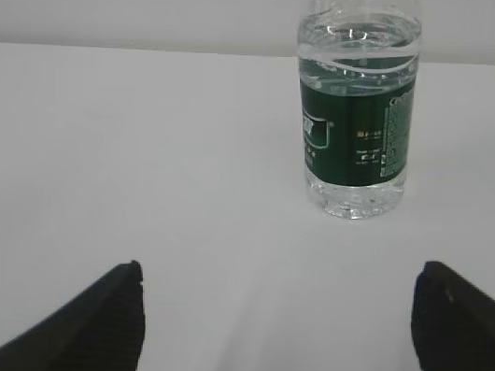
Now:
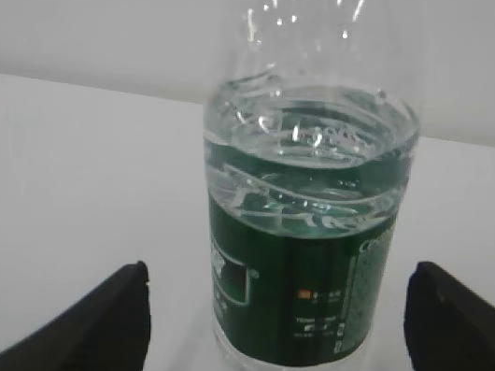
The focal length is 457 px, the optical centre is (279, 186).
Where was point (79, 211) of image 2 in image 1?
[202, 129]
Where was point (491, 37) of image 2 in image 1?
out of view
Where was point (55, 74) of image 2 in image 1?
[159, 41]
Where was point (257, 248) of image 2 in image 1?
[331, 106]
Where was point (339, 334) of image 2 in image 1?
[382, 162]
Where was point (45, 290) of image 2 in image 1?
[193, 172]
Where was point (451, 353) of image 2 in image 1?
on the gripper
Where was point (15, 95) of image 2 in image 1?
[135, 59]
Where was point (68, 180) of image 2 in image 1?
[190, 112]
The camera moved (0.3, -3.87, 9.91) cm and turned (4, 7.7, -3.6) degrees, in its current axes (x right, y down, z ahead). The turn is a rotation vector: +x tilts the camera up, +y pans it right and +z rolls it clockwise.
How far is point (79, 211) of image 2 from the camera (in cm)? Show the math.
In image 1: (202, 129)
Lens distortion: small
With the camera's turn undone = (202, 129) rotated by (-4, -7.7, 3.6) degrees = (141, 153)
Parallax in x = 141 - 79 = 62 px
Pixels from centre = 141 - 279 = -138 px
Depth = (focal length * move right - pixels from centre * move ahead) / parallax = (457 * 0.3 - (-138) * 9.91) / 62 = (137.1 - (-1367.58)) / 62 = 1504.68 / 62 = 24.3 cm
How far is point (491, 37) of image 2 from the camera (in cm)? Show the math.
In image 1: out of view, so can't triangulate
Depth ≈ 32.2 cm
